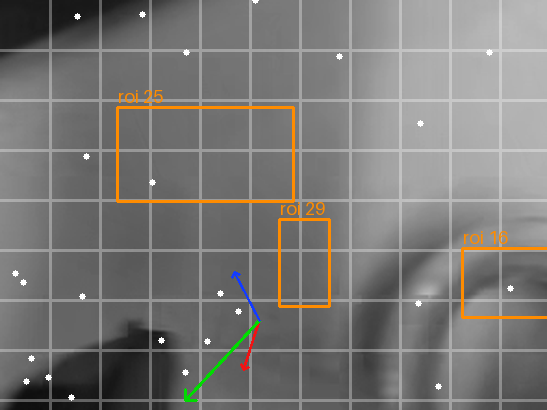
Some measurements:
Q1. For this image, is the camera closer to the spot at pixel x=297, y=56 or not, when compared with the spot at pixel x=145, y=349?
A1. No.

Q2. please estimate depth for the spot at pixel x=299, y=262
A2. Approx. 0.113 metres.

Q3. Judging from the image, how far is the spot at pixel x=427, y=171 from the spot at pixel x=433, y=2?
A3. Approx. 0.027 metres.

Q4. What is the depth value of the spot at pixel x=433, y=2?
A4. Approx. 0.116 metres.

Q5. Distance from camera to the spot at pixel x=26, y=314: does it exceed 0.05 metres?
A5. Yes.

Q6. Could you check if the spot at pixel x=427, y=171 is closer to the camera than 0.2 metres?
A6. Yes.

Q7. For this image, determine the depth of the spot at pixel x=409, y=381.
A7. Approx. 0.099 metres.

